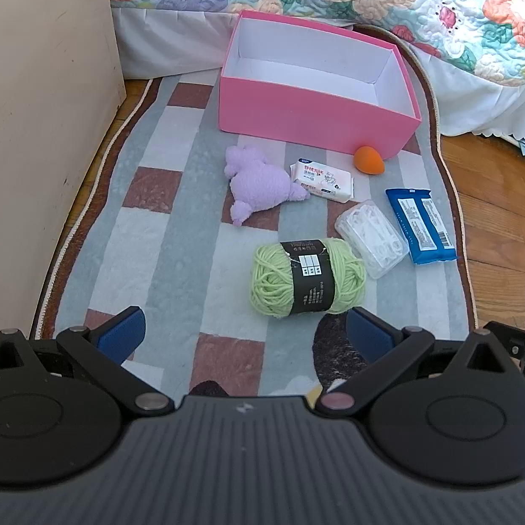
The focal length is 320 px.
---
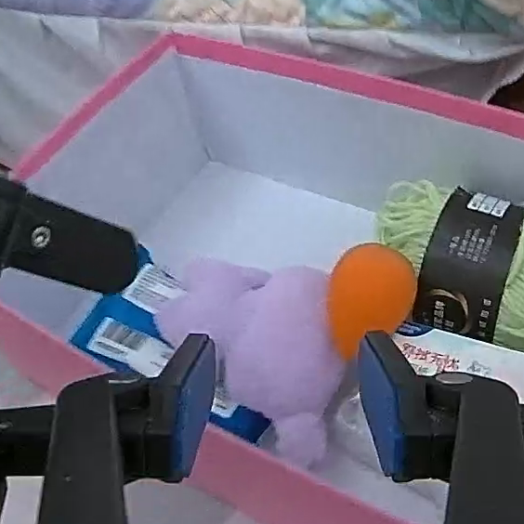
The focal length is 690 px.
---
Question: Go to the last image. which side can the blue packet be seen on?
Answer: left

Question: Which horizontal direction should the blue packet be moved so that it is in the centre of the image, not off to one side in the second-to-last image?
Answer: left

